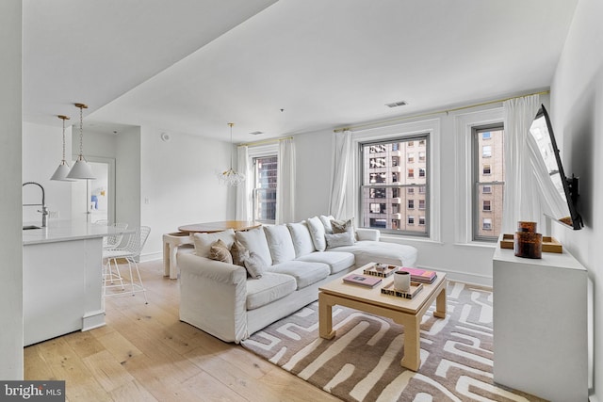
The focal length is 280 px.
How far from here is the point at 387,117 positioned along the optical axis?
15.4 feet

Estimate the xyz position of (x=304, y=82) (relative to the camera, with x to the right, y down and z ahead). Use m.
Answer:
(0.04, -1.38, 3.28)

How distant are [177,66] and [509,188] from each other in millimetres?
4216

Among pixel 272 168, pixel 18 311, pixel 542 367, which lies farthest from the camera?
pixel 272 168

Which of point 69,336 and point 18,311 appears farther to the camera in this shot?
point 69,336

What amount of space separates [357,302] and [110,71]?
2.85 meters

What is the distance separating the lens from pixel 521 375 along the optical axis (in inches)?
70.9

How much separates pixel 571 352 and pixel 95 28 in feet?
11.6

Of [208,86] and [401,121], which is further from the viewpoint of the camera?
[401,121]

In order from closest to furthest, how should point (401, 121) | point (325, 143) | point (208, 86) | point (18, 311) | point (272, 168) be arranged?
1. point (18, 311)
2. point (208, 86)
3. point (401, 121)
4. point (325, 143)
5. point (272, 168)

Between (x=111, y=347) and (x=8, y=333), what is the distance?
1.91 m

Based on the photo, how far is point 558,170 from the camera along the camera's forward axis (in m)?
1.77

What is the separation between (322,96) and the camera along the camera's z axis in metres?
3.74

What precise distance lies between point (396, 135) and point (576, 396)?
152 inches

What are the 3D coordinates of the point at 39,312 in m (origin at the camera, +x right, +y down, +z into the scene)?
(-2.26, 0.96, 2.43)

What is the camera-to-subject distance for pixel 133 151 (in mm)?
5531

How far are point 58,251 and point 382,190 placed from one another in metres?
4.52

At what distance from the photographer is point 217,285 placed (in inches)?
97.3

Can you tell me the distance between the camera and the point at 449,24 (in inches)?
85.4

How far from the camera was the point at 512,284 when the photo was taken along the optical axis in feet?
6.01

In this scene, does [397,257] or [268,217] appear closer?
[397,257]

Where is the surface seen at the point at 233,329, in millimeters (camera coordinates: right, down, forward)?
(-574, 1085, 2373)

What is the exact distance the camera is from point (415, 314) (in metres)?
2.05
